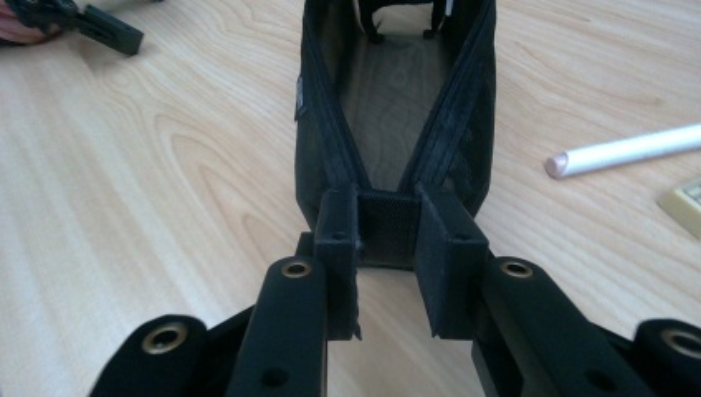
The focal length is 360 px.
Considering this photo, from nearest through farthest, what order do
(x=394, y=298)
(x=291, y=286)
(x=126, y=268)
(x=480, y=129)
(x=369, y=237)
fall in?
(x=291, y=286) → (x=369, y=237) → (x=480, y=129) → (x=394, y=298) → (x=126, y=268)

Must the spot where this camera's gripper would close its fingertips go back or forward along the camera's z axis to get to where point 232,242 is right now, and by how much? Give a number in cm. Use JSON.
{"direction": "forward", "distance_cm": 7.2}

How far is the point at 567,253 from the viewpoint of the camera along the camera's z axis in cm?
16.4

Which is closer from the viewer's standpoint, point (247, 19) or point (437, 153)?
point (437, 153)

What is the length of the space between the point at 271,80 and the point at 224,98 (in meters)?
0.036

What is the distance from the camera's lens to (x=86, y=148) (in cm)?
23.7

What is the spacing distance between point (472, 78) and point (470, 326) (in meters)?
0.090

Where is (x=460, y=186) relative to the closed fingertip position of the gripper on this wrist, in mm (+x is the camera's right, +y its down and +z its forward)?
(27, -10, 4)

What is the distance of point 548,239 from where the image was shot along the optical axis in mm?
169

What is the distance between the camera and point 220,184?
20.7 centimetres

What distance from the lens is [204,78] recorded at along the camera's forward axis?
27.0 cm

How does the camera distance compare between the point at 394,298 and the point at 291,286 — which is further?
the point at 394,298

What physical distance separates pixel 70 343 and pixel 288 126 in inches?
6.19

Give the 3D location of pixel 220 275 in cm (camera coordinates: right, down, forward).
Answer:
(-6.3, 3.8, 17.4)

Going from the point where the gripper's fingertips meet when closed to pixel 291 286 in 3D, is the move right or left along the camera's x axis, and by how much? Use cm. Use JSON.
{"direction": "left", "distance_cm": 2.0}

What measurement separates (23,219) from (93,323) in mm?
93

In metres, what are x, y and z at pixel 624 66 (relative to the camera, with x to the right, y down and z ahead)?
(0.181, -0.086, 0.235)

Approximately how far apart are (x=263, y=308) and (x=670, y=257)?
185 mm

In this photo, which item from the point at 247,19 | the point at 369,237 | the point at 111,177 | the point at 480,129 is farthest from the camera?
the point at 247,19

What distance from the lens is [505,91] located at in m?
0.231

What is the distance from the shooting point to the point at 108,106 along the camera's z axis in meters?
0.261

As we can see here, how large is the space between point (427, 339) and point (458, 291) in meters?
0.079

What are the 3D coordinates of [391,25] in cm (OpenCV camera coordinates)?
(3.3, -13.7, 28.4)

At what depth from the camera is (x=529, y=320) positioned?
0.190 feet

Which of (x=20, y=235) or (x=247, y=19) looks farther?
(x=247, y=19)

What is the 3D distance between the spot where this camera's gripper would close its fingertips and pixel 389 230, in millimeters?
12

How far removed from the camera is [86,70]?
0.292 metres
